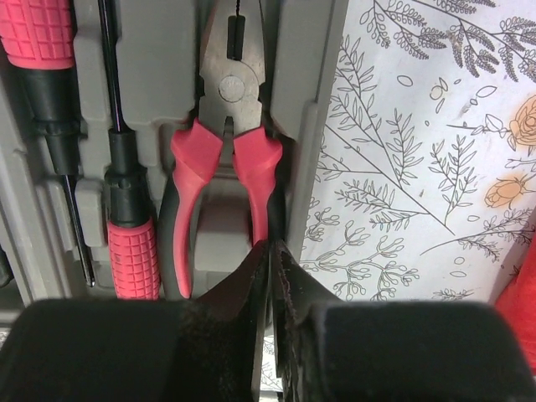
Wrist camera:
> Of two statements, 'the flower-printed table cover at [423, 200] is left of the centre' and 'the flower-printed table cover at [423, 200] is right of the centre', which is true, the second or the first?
The second.
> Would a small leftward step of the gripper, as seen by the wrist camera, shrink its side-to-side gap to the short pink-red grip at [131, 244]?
Yes.
